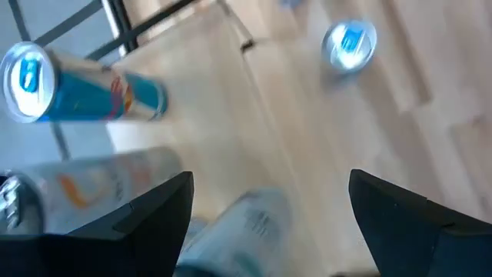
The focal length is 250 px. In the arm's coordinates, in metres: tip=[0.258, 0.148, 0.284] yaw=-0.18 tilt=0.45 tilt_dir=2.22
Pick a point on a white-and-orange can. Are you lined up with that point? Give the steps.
White-and-orange can: pixel (84, 185)
Spot straight below the gripper: (318, 143)
Offset right in the image ≈ -0.135 m
Offset up in the image ≈ -0.013 m
Image right, in the arm's axes = (cos(yaw), sin(yaw)) = (cos(-0.18), sin(-0.18)) = (0.984, -0.179)
Image up, in the arm's axes = (-sin(yaw), cos(yaw)) = (0.179, 0.984)
Move = offset right × image right + offset up × image up = -0.135 × (0.984, -0.179) + (-0.013) × (0.179, 0.984) = (-0.135, 0.011) m
New position = tip + move = (0.258, 0.148) + (-0.135, 0.011) = (0.123, 0.159) m
Distance to move = √((-0.135)² + 0.011²) = 0.135 m
Lined up (within 0.02 m)? 0.135 ≥ 0.02, so no
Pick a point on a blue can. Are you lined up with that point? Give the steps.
Blue can: pixel (77, 88)
Spot straight below the gripper: (318, 143)
Offset right in the image ≈ -0.150 m
Offset up in the image ≈ 0.055 m
Image right, in the arm's axes = (cos(yaw), sin(yaw)) = (cos(-0.18), sin(-0.18)) = (0.984, -0.179)
Image up, in the arm's axes = (-sin(yaw), cos(yaw)) = (0.179, 0.984)
Move = offset right × image right + offset up × image up = -0.150 × (0.984, -0.179) + 0.055 × (0.179, 0.984) = (-0.138, 0.081) m
New position = tip + move = (0.258, 0.148) + (-0.138, 0.081) = (0.120, 0.229) m
Distance to move = √((-0.138)² + 0.081²) = 0.160 m
Lined up (within 0.02 m)? 0.160 ≥ 0.02, so no
